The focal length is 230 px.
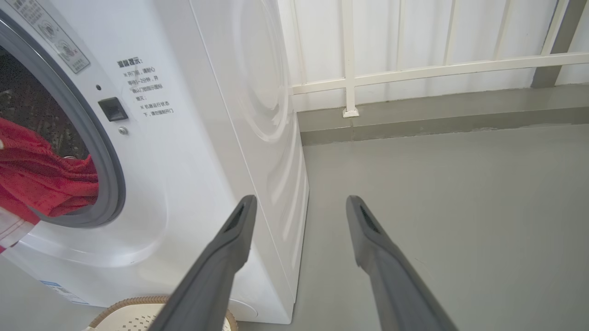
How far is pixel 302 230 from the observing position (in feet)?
1.976

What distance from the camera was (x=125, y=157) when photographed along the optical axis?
253mm

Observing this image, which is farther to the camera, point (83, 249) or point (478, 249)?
point (478, 249)

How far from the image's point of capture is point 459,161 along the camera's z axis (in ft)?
2.483

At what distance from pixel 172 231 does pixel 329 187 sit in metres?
0.563

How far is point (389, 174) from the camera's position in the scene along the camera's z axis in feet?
2.538

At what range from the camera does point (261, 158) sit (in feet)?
1.080

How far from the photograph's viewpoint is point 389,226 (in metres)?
0.601

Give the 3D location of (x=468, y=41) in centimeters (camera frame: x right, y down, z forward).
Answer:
(69.3, -50.0, 87.0)

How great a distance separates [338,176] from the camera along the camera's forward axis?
2.679ft

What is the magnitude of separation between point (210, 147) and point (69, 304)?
77.3 cm

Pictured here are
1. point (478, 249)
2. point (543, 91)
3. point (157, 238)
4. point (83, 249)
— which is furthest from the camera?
point (543, 91)

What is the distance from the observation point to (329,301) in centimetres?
47.4

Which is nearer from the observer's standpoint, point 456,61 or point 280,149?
point 280,149

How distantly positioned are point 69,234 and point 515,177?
108.4 centimetres

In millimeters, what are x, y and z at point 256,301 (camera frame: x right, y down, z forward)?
(-68, 235, 387)

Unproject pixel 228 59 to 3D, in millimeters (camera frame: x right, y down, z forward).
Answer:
(-73, -118, 248)

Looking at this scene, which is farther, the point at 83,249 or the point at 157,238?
the point at 83,249

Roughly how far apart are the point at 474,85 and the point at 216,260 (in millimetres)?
1330

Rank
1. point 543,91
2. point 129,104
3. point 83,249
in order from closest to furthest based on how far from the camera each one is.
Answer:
1. point 129,104
2. point 83,249
3. point 543,91

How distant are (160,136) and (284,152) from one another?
0.283 m

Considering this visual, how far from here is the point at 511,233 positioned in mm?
516

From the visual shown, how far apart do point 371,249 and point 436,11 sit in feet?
3.645
